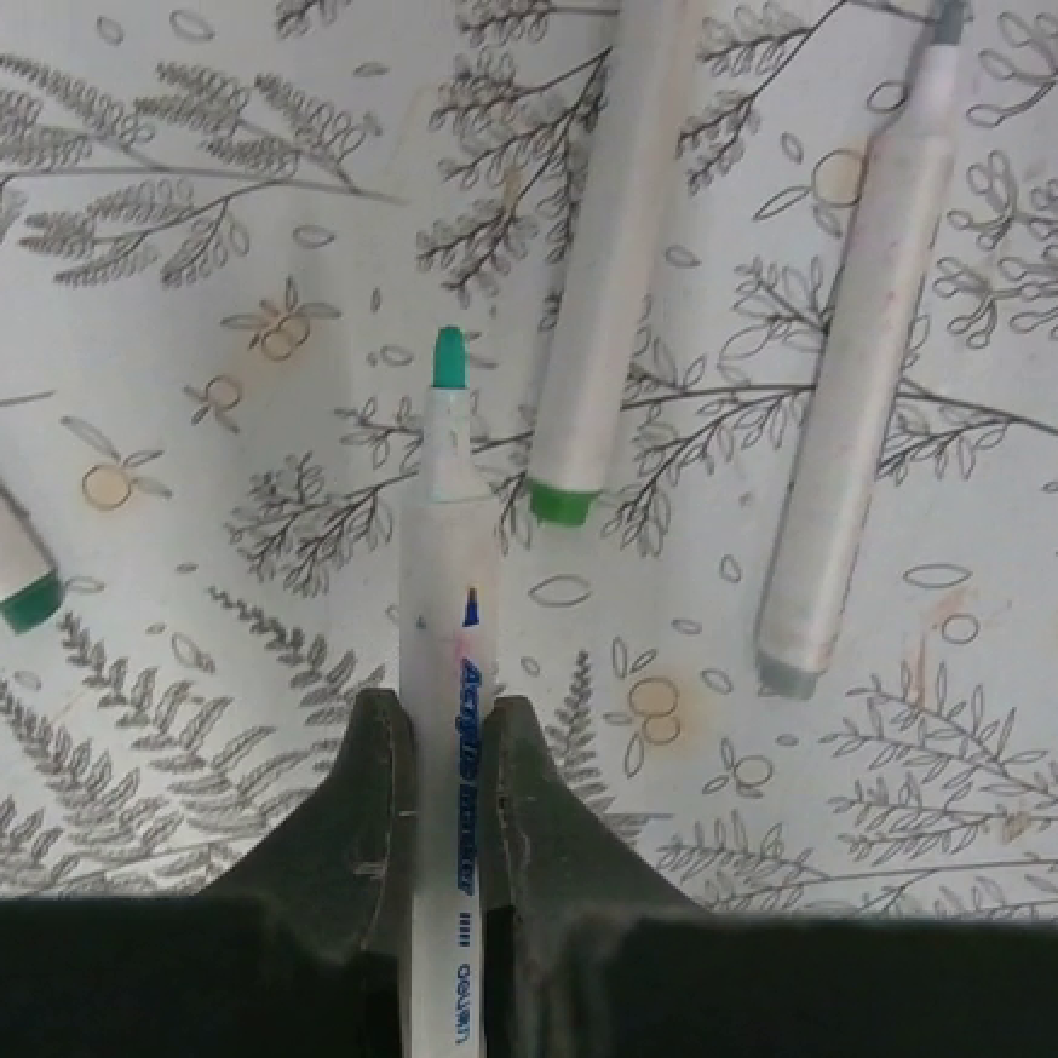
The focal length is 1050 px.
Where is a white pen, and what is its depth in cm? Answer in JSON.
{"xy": [909, 168], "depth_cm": 16.0}
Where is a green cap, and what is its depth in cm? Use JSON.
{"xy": [25, 606], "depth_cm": 18.6}
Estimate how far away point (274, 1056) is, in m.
0.039
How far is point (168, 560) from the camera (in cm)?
19.1
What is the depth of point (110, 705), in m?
0.199
